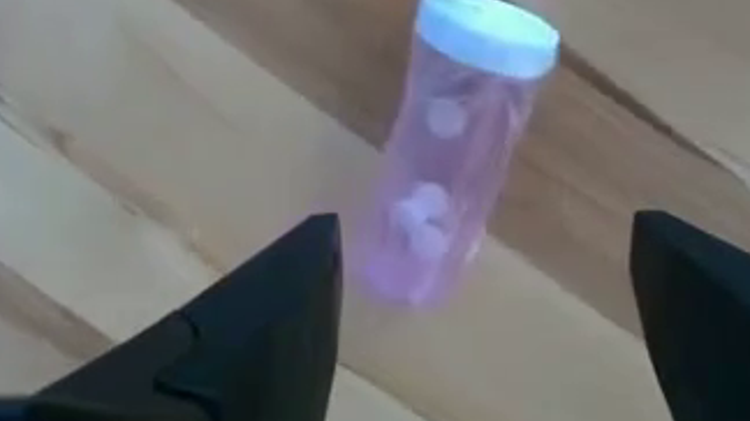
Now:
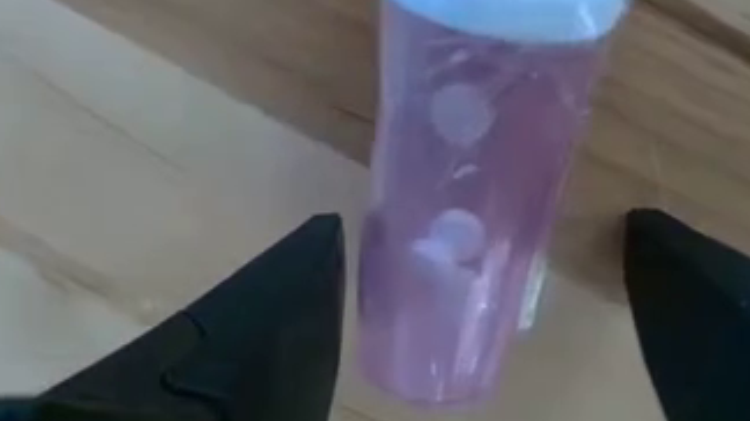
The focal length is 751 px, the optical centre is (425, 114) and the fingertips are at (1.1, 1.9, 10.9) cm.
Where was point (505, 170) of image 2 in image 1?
[469, 160]
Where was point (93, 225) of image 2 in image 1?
[169, 171]
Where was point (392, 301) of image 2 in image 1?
[383, 237]
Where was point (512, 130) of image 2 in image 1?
[477, 134]
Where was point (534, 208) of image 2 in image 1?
[483, 188]
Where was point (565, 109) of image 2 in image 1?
[511, 124]
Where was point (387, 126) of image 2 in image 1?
[395, 118]
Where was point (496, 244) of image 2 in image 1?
[456, 210]
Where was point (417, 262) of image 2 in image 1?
[402, 214]
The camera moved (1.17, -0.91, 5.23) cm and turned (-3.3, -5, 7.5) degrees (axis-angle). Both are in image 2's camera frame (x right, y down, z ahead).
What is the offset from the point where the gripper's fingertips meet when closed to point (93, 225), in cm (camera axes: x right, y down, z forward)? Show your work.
Match in image 1: (169, 171)
Lens distortion: small
Without the rotation = (169, 171) rotated by (3.3, 5, -7.5) degrees = (247, 155)
Parallax in x = 247 - 93 = 154 px
Pixels from centre = 247 - 425 = -178 px
Depth = (focal length * move right - pixels from centre * move ahead) / parallax = (751 * 1.17 - (-178) * 5.23) / 154 = (878.67 - (-930.94)) / 154 = 1809.61 / 154 = 11.8 cm
Right of the camera = (x - centre x) * depth / focal length = (93 - 425) * 11.8 / 751 = -5.2 cm
Down from the camera = (y - centre y) * depth / focal length = (225 - 114) * 11.8 / 751 = 1.7 cm
From the fingertips = (right, down, depth) - fingertips = (-5.2, 1.7, 11.8) - (1.1, 1.9, 10.9) = (-6.3, -0.2, 0.9) cm
Between the fingers? no
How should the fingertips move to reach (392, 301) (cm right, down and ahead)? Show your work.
Match in image 1: (383, 237)
Lens distortion: small
Without the rotation = (383, 237) rotated by (3.3, 5, -7.5) degrees = (462, 193)
Parallax in y = 193 - 301 = -108 px
Pixels from centre = 193 - 114 = 79 px
Depth = (focal length * move down - pixels from centre * move ahead) / parallax = (751 * (-0.91) - 79 * 5.23) / (-108) = (-683.41 - 413.17) / (-108) = -1096.58 / (-108) = 10.2 cm
Right of the camera = (x - centre x) * depth / focal length = (392 - 425) * 10.2 / 751 = -0.4 cm
Down from the camera = (y - centre y) * depth / focal length = (301 - 114) * 10.2 / 751 = 2.5 cm
From the fingertips = (right, down, depth) - fingertips = (-0.4, 2.5, 10.2) - (1.1, 1.9, 10.9) = (-1.5, 0.6, -0.7) cm
Between the fingers? yes
